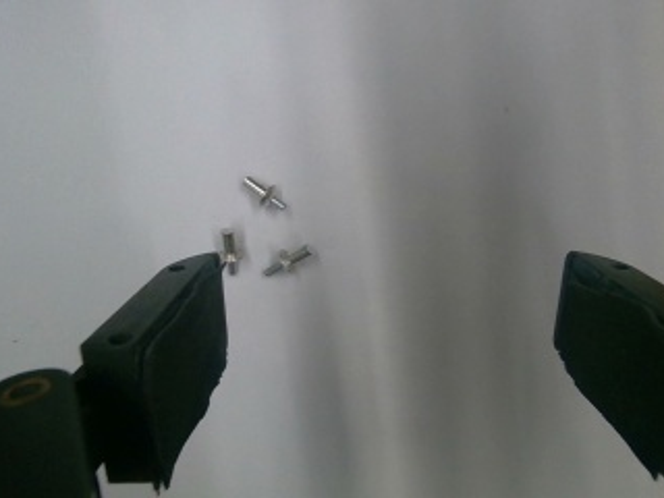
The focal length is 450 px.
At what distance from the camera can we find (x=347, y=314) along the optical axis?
168mm

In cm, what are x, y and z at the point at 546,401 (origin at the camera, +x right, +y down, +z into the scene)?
(8.6, 6.1, 17.6)

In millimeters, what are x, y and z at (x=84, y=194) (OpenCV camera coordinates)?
(-85, -19, 158)

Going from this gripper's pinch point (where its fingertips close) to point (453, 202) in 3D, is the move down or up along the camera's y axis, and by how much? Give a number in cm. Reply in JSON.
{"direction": "up", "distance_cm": 2.4}

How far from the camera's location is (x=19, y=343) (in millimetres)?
158

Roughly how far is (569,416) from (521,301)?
52 mm

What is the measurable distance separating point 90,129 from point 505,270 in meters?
0.16

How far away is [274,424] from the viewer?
0.17m

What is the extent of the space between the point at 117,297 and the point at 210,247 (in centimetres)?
3.7

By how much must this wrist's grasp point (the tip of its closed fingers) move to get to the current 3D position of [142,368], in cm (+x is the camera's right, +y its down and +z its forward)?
(-4.0, 1.0, -4.8)

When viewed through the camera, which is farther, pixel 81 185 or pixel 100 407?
pixel 81 185

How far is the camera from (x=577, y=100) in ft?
0.57

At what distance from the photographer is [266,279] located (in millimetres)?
165

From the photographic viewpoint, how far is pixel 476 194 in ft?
0.56

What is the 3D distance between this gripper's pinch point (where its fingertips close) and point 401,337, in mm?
65

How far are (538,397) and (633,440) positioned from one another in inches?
4.42

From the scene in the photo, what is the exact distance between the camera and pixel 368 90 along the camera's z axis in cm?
16.5

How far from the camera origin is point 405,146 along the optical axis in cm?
16.7

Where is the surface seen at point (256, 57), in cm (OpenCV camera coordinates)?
(-2.7, -6.8, 16.1)

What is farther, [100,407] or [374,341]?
[374,341]

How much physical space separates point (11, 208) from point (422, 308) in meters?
0.15

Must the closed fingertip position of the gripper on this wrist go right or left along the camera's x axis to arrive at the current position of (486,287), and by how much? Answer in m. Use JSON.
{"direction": "right", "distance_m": 0.047}

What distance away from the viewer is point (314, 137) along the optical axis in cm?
16.4
